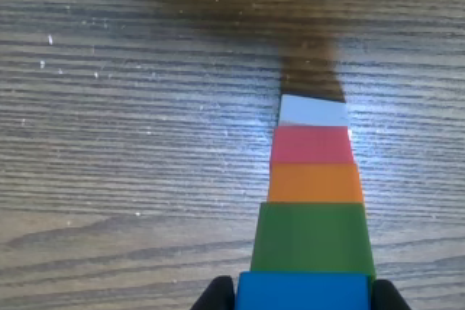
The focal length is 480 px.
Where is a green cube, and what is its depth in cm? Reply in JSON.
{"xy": [312, 235], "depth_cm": 11.1}
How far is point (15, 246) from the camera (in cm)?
22.1
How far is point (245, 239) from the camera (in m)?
0.218
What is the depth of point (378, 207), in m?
0.210
